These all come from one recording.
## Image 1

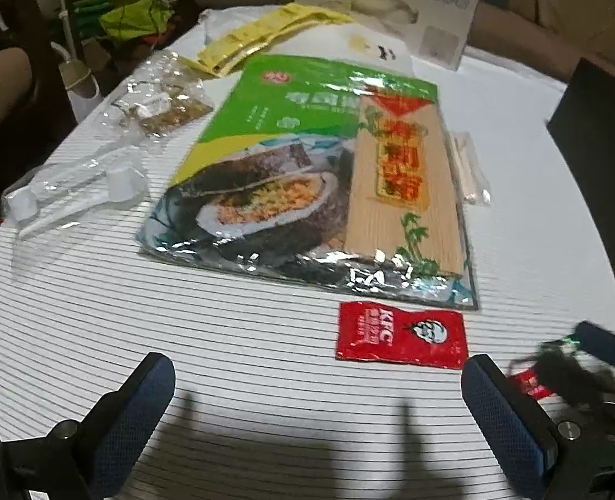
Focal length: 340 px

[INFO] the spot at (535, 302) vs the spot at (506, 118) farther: the spot at (506, 118)
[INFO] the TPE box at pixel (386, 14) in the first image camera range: 39.0 centimeters
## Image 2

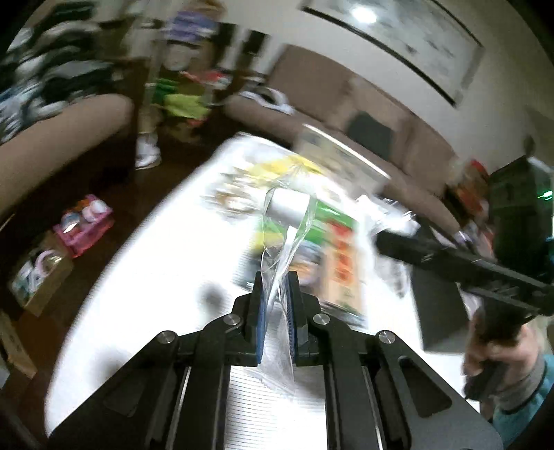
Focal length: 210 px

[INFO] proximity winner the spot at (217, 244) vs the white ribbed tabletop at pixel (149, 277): the white ribbed tabletop at pixel (149, 277)
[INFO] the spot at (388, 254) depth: 12.3 centimeters
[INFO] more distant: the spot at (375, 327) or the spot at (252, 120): the spot at (252, 120)
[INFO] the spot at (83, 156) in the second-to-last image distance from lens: 25.6 centimeters
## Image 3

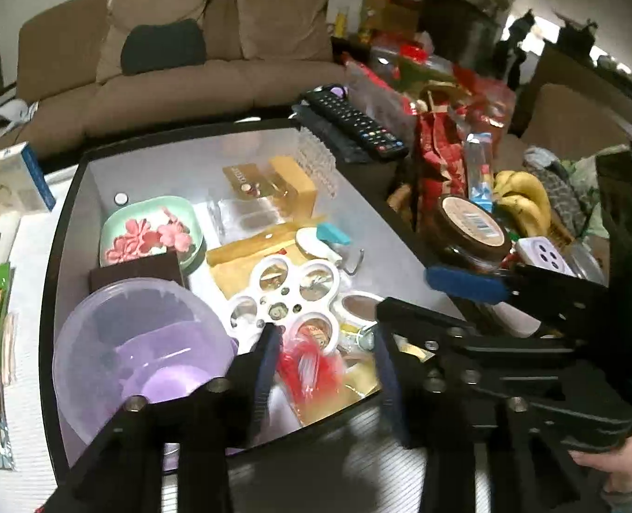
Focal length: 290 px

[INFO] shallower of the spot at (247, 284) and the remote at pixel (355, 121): the spot at (247, 284)
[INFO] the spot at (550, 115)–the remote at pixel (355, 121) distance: 137.5 centimeters
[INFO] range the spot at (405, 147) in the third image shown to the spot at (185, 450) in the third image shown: 35.9 centimeters
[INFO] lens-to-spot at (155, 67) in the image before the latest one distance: 78.5 centimeters
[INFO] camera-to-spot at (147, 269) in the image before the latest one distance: 23.1 centimeters
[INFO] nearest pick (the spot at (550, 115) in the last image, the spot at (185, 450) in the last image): the spot at (185, 450) in the last image
